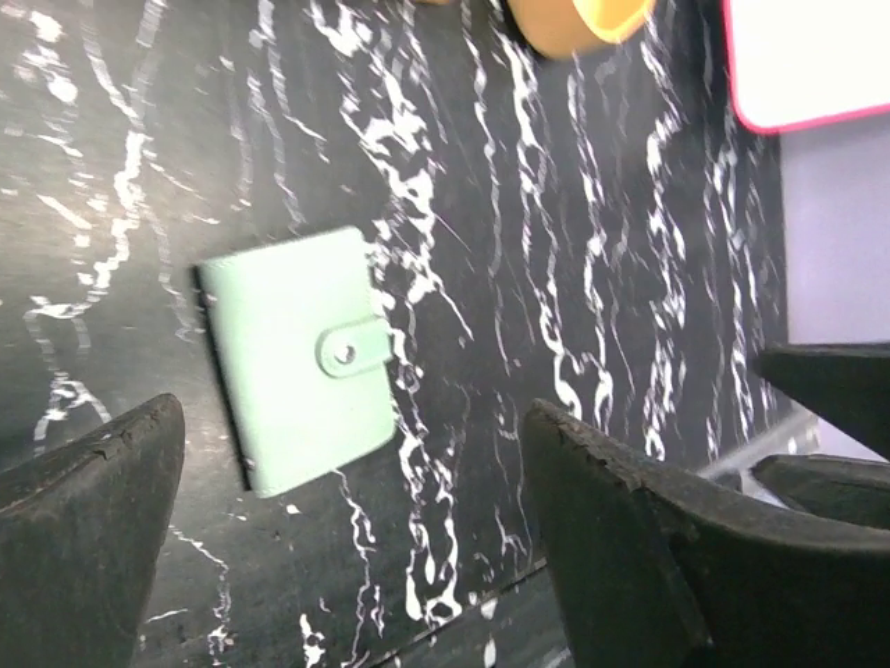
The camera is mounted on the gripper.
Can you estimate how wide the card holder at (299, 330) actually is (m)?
0.080 m.

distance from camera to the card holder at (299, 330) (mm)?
259 mm.

